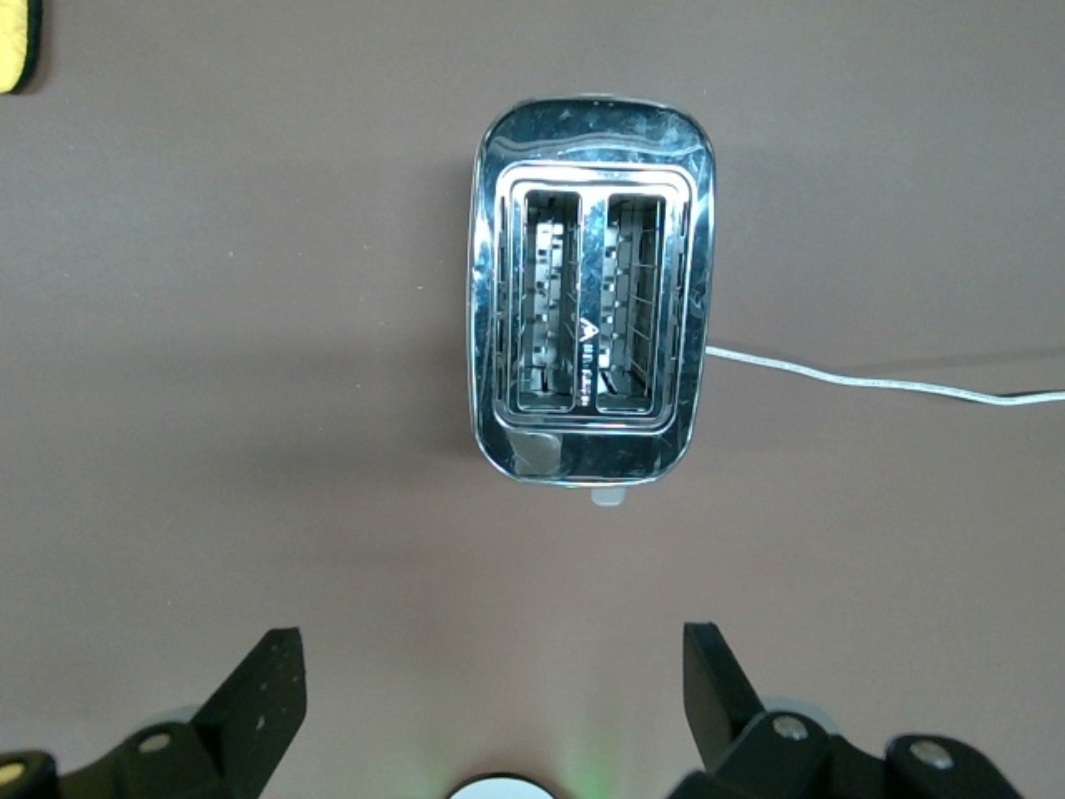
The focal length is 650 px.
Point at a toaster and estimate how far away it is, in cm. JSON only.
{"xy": [591, 308], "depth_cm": 41.1}
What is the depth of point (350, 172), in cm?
56.1
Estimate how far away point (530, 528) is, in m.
0.64
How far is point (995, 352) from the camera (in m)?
0.59
